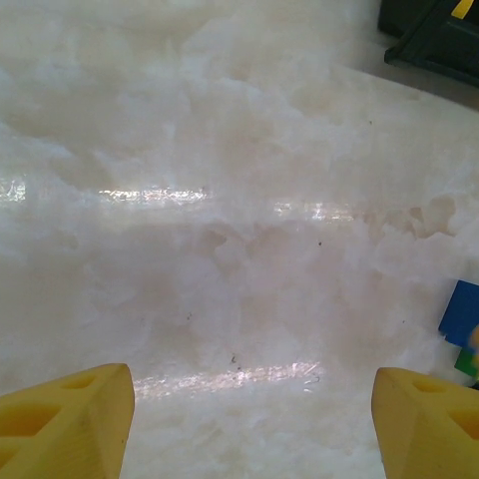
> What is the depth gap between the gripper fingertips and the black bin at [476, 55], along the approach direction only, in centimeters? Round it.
14 cm.
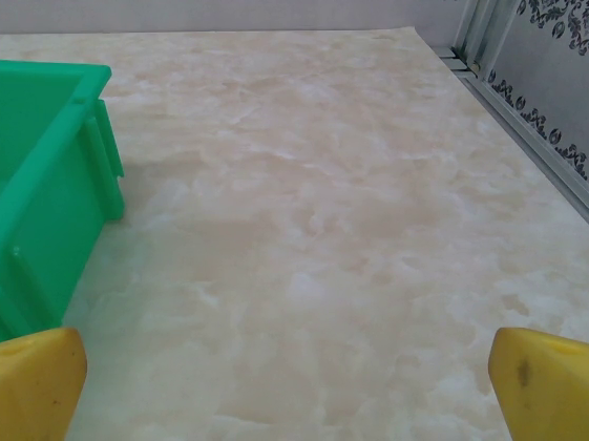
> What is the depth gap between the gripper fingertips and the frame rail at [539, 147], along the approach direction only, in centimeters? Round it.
28 cm.
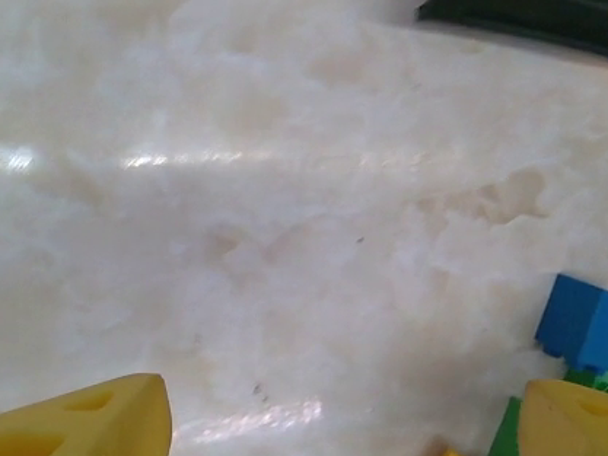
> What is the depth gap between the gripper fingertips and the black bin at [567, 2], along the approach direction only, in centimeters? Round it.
18 cm.
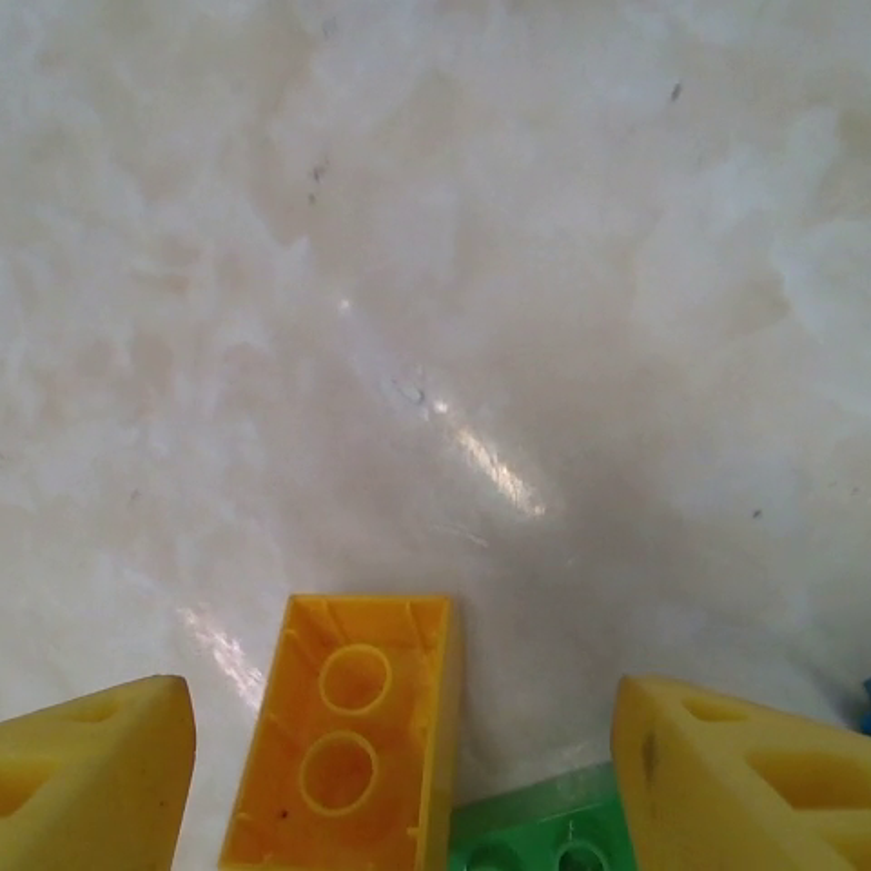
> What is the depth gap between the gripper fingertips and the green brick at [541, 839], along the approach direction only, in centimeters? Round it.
1 cm.
